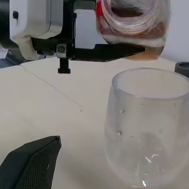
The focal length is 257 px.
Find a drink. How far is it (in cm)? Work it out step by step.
Pixel: (134, 32)
Edge pixels: (96, 9), (169, 17)
Size in pixels = sqrt((169 - 96)^2 + (17 - 9)^2) = 73 px
Real size: about 6.0 cm
Depth = focal length * real size / size in pixels = 257 * 6.0 / 73 = 21.1 cm
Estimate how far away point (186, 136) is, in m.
0.20
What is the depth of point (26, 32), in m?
0.20
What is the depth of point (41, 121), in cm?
46.5
